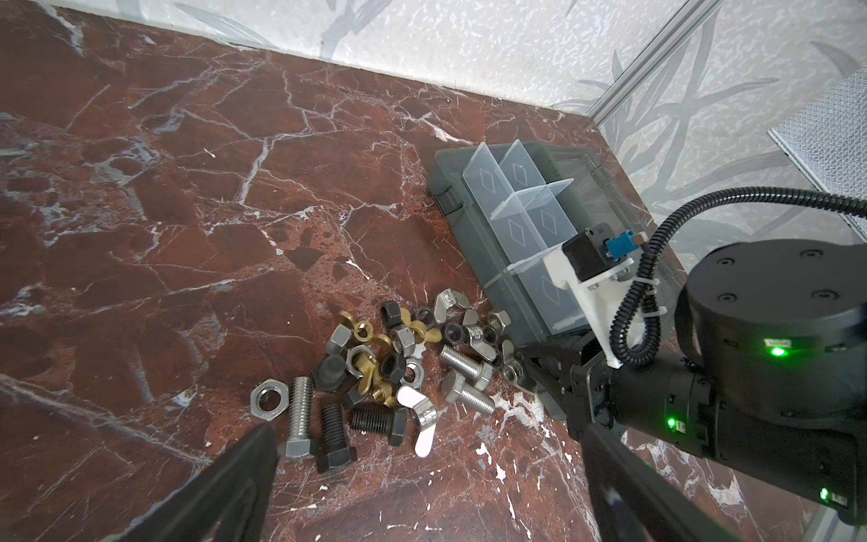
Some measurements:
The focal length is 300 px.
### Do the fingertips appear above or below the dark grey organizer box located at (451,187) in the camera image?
below

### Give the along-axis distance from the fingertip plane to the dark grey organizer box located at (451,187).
0.272m

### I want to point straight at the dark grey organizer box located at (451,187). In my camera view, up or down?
up

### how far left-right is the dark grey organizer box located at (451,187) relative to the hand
0.023m to the right

